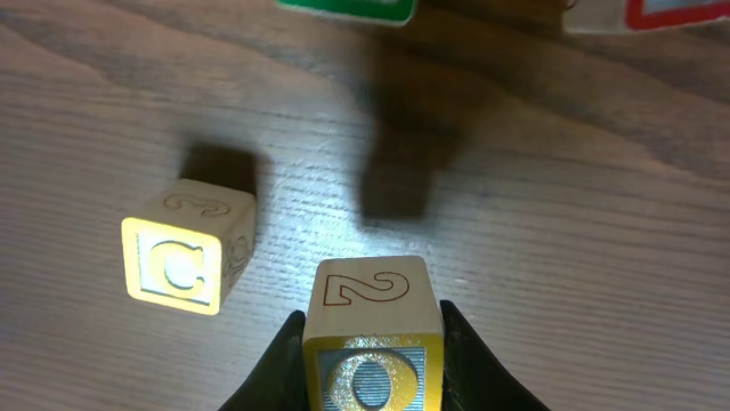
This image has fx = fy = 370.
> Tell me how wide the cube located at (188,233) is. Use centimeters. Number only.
3.9
